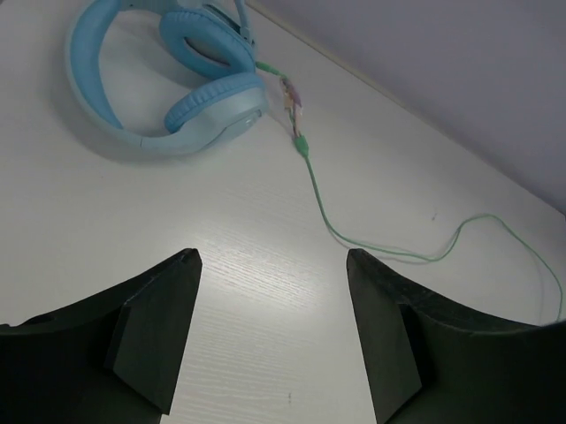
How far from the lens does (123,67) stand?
40.2cm

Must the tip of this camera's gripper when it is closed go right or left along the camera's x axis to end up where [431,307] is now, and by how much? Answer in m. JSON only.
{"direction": "right", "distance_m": 0.041}

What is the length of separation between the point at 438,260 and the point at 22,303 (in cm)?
55.5

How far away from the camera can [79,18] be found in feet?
1.103

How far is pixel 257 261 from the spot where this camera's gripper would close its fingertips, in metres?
0.272

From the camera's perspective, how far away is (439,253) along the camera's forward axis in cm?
57.9

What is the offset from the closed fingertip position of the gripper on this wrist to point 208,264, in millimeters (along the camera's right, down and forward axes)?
(-81, 37, 238)

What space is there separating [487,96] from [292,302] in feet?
1.615

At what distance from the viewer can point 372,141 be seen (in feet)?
1.886

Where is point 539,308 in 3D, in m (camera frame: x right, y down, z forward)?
(0.503, 0.181, 0.676)

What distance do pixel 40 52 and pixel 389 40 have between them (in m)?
0.471

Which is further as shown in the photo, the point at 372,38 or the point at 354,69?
the point at 354,69

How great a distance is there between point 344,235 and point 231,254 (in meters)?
0.173

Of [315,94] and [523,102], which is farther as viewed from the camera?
[523,102]

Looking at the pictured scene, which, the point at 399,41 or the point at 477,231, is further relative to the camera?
the point at 477,231

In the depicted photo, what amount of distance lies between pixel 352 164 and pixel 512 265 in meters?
0.408

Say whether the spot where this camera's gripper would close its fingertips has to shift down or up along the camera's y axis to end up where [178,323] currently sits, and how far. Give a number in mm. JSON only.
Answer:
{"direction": "down", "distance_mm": 22}

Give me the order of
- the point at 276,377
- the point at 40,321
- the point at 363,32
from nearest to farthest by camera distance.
the point at 40,321
the point at 276,377
the point at 363,32

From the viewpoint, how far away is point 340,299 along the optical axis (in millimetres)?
460

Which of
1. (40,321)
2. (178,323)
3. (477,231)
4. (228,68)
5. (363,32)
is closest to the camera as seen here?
(40,321)

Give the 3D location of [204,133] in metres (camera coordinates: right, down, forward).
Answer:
(-0.082, -0.085, 0.353)

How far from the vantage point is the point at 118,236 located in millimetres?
351

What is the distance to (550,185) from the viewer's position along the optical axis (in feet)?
2.502

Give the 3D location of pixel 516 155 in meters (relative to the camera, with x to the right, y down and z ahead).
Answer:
(0.474, -0.125, 0.702)

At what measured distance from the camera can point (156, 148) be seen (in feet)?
1.158

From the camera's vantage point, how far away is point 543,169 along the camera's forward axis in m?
0.719

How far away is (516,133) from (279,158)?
0.489m
